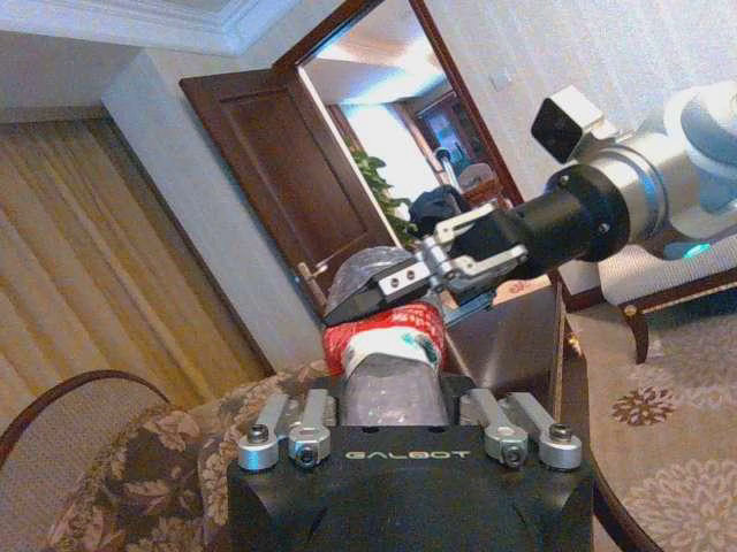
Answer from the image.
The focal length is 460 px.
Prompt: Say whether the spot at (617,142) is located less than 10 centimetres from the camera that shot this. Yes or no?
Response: No

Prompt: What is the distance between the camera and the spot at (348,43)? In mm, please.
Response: 3878 millimetres

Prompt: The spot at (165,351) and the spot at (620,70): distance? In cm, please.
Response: 270.2 centimetres

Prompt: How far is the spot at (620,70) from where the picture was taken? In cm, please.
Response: 203.9 centimetres

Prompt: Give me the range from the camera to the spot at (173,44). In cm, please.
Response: 231.3 centimetres

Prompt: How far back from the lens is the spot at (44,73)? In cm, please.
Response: 195.9 centimetres

